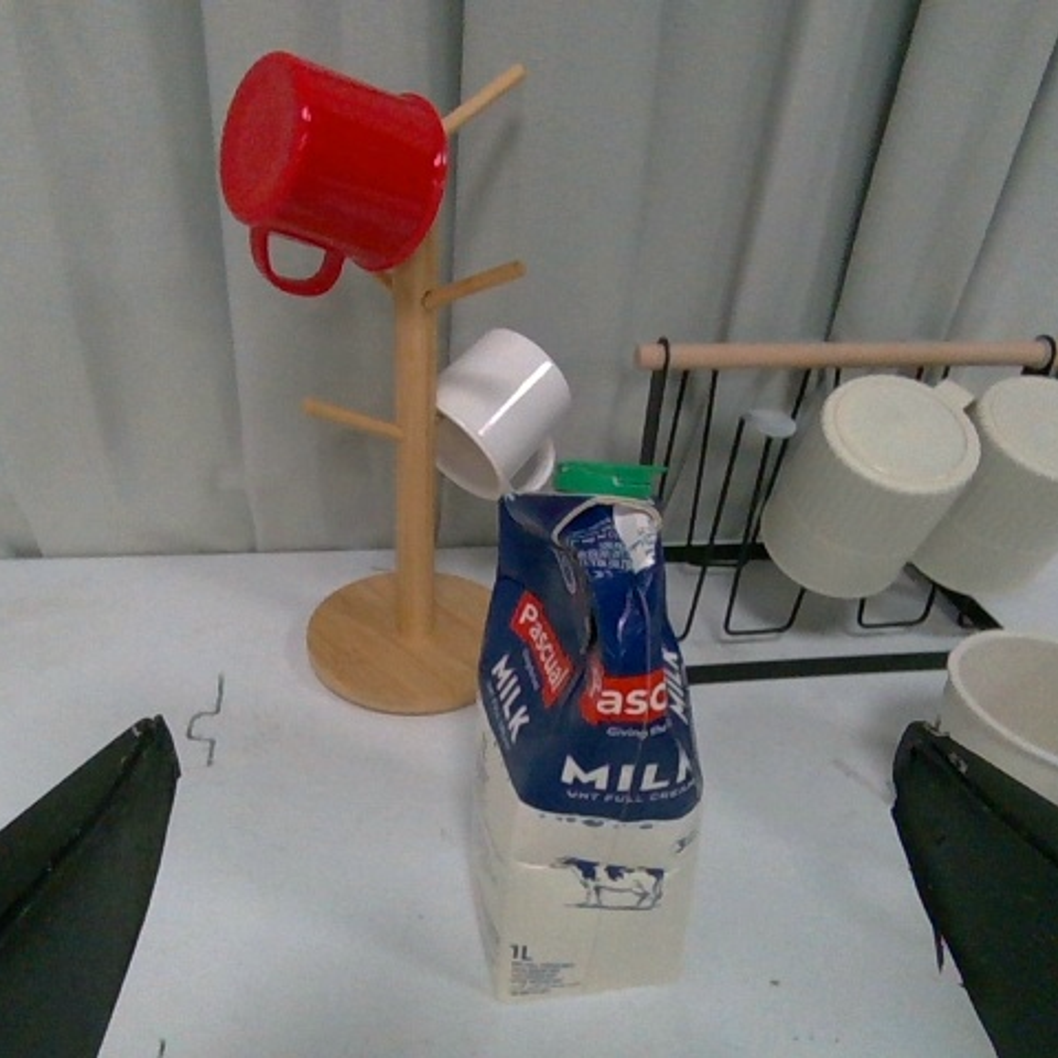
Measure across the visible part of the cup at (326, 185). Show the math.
Real span: about 9.2 cm
Endpoints: (220, 150), (432, 220)
Span in pixels = sqrt((432 - 220)^2 + (220 - 150)^2) = 223 px
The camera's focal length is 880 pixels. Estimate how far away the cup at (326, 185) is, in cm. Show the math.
Depth = focal length * real span / span in pixels = 880 * 9.2 / 223 = 36.3 cm
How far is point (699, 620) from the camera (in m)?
0.548
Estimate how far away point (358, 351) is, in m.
0.513
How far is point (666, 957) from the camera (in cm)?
33.3
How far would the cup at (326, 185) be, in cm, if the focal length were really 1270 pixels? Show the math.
Depth = focal length * real span / span in pixels = 1270 * 9.2 / 223 = 52.4 cm
